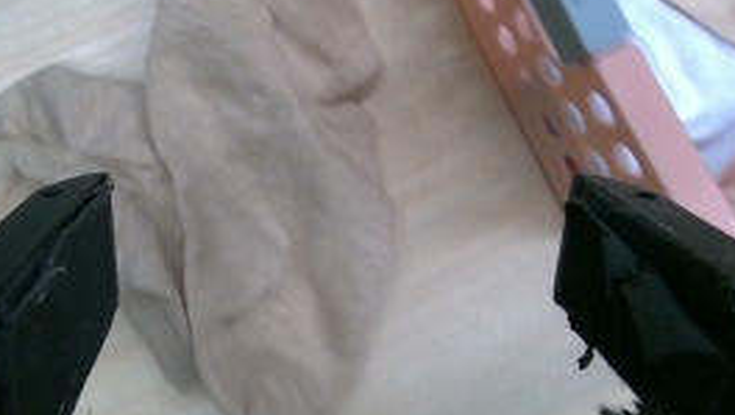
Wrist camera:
camera to the pink basket at (x=516, y=40) distance pls
(Unit: mm) Roughly is fine. Leave out the unit.
190
I'd like the distance from the camera to the beige sock at (x=277, y=179). (Unit: mm) Roughly is fine. Leave out the unit.
208
Camera distance of the point at (x=65, y=137) in mm? Roughly is fine. Leave out the unit.
193
What's the depth to the point at (x=382, y=135) in mm? Roughly is fine. Leave out the unit.
215
How far away does the point at (x=689, y=104) sit from the point where this was shot in mm? Roughly is fine. Leave out the unit.
216
If I'm looking through this camera, how far away is the point at (x=296, y=135) in mm? Roughly is fine. Leave out the unit.
209
How far from the camera would you say the point at (x=616, y=410) is in mm? Roughly is fine. Leave out the unit.
227
Based on this photo, what's the distance between the point at (x=182, y=349) and the pink basket at (x=516, y=40) in mm? Roughly is fine. Leave out the unit.
147
